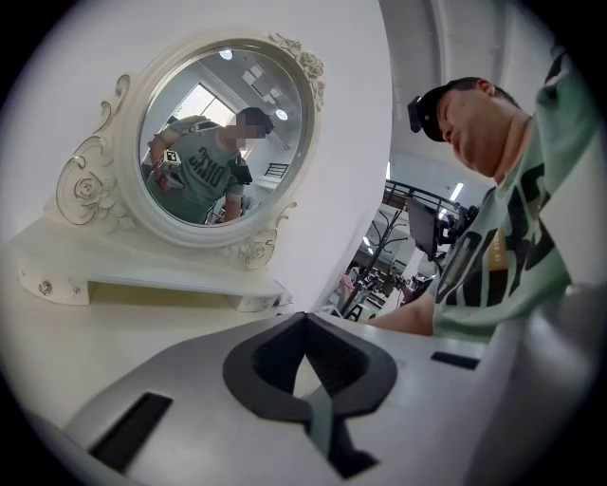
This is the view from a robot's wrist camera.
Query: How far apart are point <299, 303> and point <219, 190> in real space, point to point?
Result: Approx. 0.965 metres
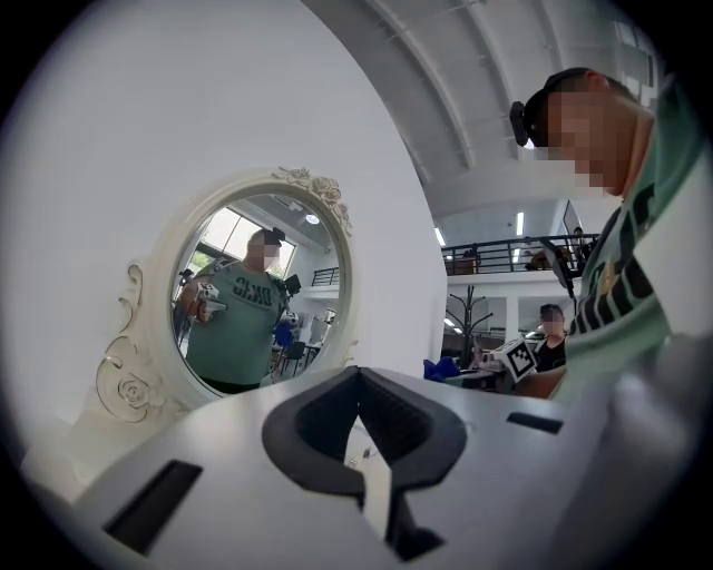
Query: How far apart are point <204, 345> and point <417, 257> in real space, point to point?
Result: Approx. 1.135 metres
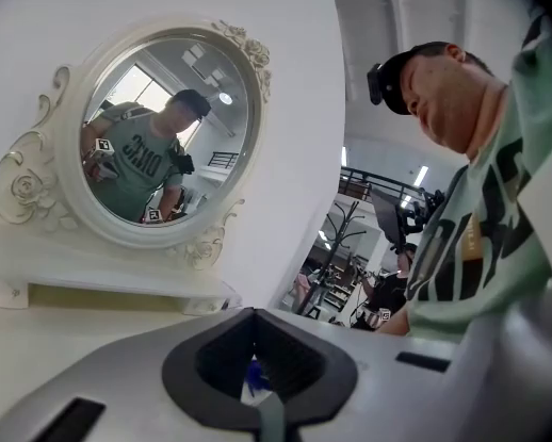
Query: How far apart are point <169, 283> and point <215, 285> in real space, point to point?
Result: Approx. 0.190 metres
